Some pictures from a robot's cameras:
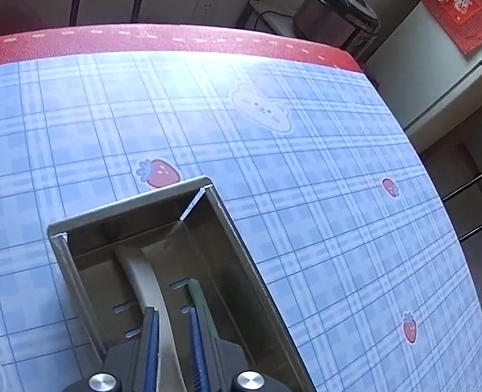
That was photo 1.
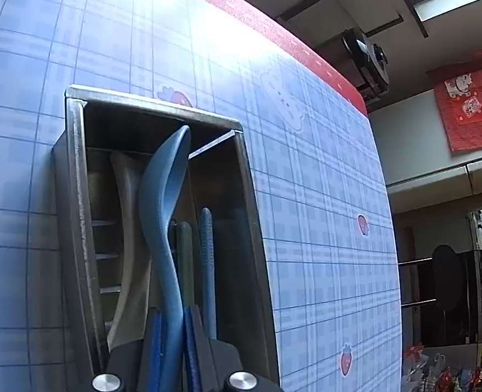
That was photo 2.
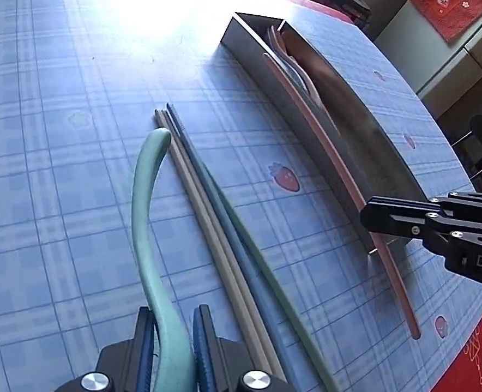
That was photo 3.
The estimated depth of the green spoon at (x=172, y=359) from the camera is 0.09 m.
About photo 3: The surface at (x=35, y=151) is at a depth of 0.19 m.
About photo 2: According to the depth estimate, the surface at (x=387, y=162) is 1.66 m from the camera.
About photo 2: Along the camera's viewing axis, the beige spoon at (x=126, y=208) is 0.15 m out.
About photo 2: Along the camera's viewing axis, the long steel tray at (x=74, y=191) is 0.11 m out.
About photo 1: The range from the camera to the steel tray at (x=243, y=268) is 0.18 m.
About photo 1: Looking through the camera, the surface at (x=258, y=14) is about 1.17 m away.
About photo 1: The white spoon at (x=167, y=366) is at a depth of 0.16 m.
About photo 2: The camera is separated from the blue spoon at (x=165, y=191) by 0.13 m.
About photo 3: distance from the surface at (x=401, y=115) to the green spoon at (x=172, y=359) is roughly 0.54 m
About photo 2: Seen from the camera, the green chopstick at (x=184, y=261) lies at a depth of 0.17 m.
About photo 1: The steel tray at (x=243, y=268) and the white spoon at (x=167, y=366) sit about 0.07 m from each other.
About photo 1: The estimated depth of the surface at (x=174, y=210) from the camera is 0.20 m.
